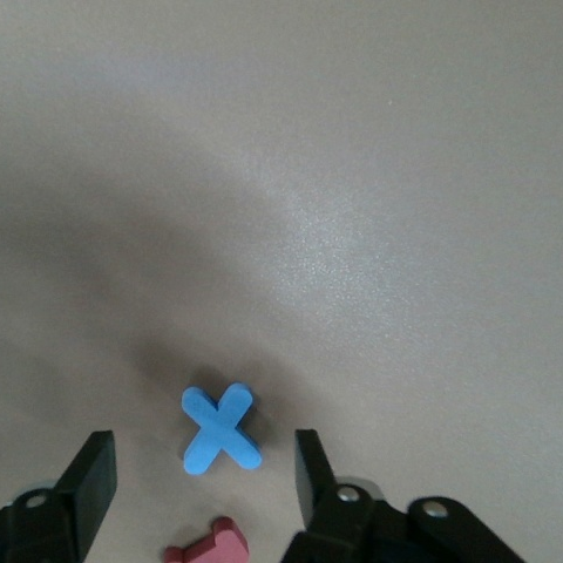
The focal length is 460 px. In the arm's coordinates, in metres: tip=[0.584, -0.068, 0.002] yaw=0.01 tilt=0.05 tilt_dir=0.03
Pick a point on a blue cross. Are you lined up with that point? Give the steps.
Blue cross: at (222, 429)
Where the gripper would land: (205, 448)
Error right in the picture ≈ 0.006 m
Error up in the picture ≈ 0.008 m
Picture right, in the arm's axes = (cos(yaw), sin(yaw)) = (cos(0.01), sin(0.01)) = (1.000, 0.010)
Picture up, in the arm's axes = (-sin(yaw), cos(yaw)) = (-0.010, 1.000)
Move = error right × picture right + error up × picture up = 0.006 × (1.000, 0.010) + 0.008 × (-0.010, 1.000) = (0.006, 0.008) m
Target = tip + move = (0.584, -0.068) + (0.006, 0.008) = (0.590, -0.060) m
Length of the move = √(0.006² + 0.008²) = 0.010 m
Lined up (within 0.02 m)? 0.010 < 0.02, so yes
